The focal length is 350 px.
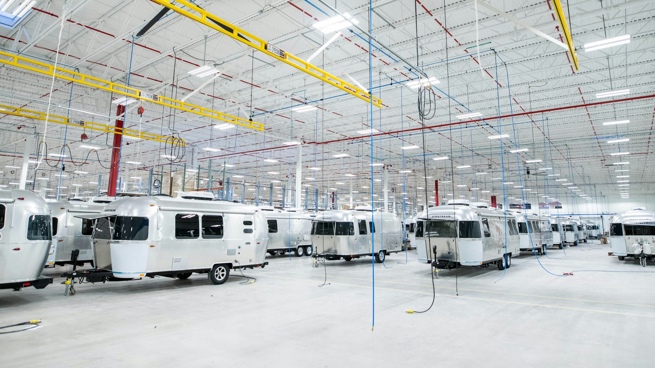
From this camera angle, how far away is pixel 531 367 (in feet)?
14.0

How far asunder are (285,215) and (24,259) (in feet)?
41.1

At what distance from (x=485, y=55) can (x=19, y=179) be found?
46.5 meters

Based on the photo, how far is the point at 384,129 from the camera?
23750 millimetres

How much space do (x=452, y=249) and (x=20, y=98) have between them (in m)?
18.4

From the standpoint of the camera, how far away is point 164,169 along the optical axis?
103ft

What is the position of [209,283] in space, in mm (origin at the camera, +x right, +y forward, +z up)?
(-3621, 10734, -3062)

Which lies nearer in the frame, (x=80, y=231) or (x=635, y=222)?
(x=80, y=231)

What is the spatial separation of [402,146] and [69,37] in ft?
68.0

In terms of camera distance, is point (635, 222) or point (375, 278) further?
point (635, 222)

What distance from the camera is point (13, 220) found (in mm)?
7434

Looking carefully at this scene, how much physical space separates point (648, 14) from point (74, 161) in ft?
126

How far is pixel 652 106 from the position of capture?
18.3m

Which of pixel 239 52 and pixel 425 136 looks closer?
pixel 239 52

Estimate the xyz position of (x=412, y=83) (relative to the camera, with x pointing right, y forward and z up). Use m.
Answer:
(2.82, 11.64, 3.33)

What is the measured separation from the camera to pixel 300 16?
11398mm

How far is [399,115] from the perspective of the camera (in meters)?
20.8

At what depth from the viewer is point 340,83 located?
44.2 feet

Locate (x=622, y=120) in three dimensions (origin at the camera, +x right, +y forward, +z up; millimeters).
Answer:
(13818, 16391, 2985)

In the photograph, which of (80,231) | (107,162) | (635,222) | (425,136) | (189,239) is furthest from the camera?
(107,162)

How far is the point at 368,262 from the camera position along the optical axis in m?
16.8

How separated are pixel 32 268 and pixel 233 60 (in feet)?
31.5

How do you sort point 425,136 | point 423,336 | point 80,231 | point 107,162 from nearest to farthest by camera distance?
1. point 423,336
2. point 80,231
3. point 425,136
4. point 107,162
